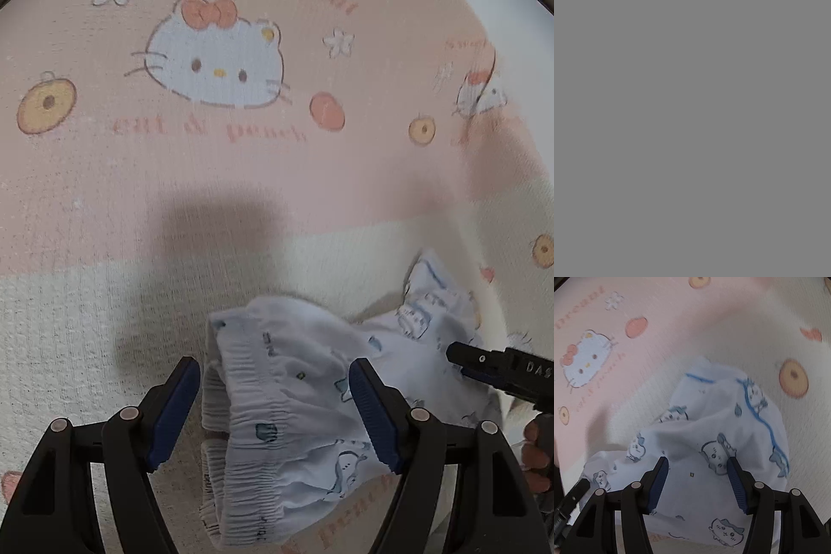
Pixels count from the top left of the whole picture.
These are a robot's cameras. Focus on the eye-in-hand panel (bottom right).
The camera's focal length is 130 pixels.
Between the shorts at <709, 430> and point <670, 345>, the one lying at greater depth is point <670, 345>.
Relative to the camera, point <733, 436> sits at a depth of 11.2 cm.
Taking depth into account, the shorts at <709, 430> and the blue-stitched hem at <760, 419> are 5.0 cm apart.
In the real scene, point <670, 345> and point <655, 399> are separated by 11.7 cm, point to point.
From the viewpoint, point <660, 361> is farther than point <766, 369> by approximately 6.9 cm.
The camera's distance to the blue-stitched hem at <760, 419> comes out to 11.2 cm.
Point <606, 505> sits 5.2 cm from the camera.
